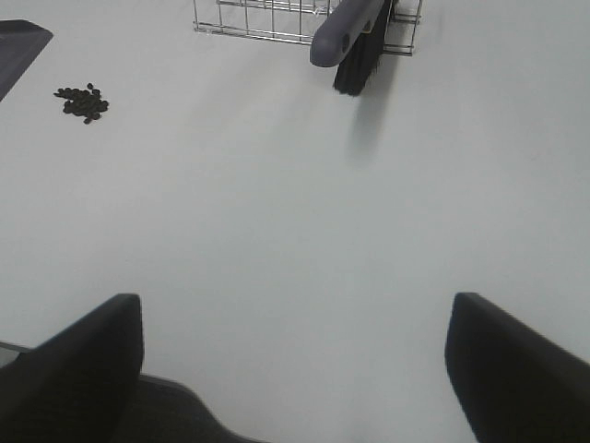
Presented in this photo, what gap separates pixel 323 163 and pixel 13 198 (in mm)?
295

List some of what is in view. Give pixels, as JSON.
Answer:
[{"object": "wire rack", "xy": [306, 39]}]

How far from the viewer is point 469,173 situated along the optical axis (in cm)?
45.3

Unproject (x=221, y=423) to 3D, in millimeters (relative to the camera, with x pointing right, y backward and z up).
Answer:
(-50, -315, -147)

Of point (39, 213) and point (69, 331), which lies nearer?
point (69, 331)

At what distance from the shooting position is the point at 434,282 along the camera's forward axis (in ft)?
1.244

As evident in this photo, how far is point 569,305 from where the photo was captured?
1.202ft

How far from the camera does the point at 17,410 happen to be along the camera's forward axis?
67 mm

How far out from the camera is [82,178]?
451mm

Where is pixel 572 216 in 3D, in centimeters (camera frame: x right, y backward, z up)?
(25.1, -42.1, -1.0)

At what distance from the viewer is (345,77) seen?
52.7cm

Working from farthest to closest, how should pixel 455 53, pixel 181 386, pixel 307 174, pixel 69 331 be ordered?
pixel 455 53, pixel 307 174, pixel 181 386, pixel 69 331

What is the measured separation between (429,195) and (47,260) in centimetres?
34.4

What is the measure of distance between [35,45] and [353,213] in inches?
18.13

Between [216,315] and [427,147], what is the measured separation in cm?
27.0

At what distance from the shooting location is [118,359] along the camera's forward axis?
0.102 meters

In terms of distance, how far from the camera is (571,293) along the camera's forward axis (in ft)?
1.226

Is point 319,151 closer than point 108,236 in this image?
No
